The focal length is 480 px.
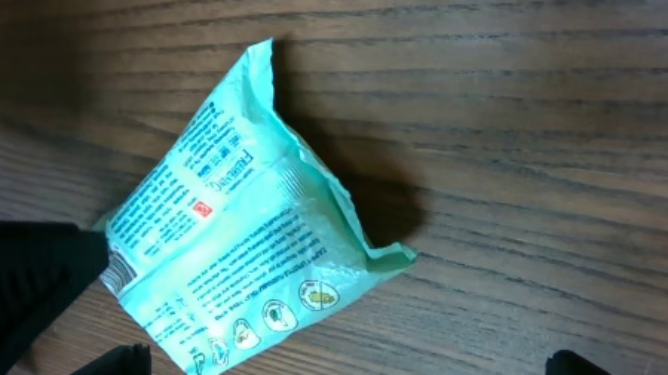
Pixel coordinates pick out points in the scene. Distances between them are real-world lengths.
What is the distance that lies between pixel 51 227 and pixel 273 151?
0.086 metres

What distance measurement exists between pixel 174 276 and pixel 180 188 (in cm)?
3.6

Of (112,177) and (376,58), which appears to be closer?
(376,58)

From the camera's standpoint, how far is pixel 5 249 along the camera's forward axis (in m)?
0.145

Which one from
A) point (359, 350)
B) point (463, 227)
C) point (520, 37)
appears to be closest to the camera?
point (520, 37)

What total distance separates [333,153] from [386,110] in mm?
23

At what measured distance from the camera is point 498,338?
15.6 centimetres

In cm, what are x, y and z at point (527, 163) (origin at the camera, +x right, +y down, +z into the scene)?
(5.4, -0.7, 13.3)

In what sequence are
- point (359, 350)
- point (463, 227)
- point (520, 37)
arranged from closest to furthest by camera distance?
point (520, 37), point (463, 227), point (359, 350)

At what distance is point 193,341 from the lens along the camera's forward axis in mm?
179

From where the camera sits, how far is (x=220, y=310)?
16.7 cm

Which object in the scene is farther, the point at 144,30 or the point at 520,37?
the point at 144,30

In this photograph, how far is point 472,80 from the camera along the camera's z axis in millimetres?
131

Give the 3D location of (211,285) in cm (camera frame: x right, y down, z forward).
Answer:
(-4.1, 3.3, 16.4)

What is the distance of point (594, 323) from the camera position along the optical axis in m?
0.142

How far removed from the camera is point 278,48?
0.148m

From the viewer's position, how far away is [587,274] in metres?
0.138

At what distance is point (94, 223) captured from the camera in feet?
0.680

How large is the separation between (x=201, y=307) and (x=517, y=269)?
0.352 ft

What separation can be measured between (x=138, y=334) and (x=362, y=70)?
16.5 centimetres

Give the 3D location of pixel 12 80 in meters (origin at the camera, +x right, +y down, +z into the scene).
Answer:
(-0.128, -0.042, 0.195)

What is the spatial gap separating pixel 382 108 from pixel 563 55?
0.165 ft

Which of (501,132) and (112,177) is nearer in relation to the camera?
(501,132)
